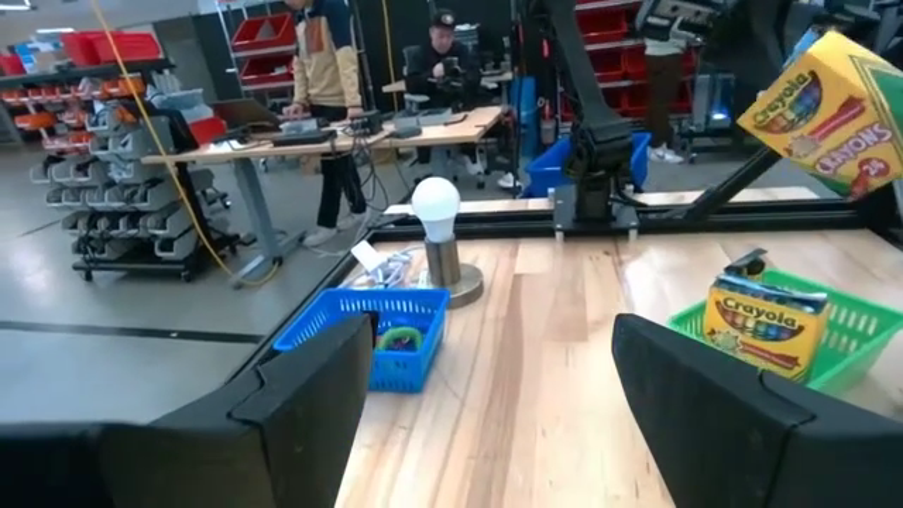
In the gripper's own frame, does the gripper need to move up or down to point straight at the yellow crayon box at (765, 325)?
You'd move down.
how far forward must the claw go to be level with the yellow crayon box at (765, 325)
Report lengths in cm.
Approx. 20.4 centimetres.
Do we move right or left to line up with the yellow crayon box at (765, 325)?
Right for the yellow crayon box at (765, 325).
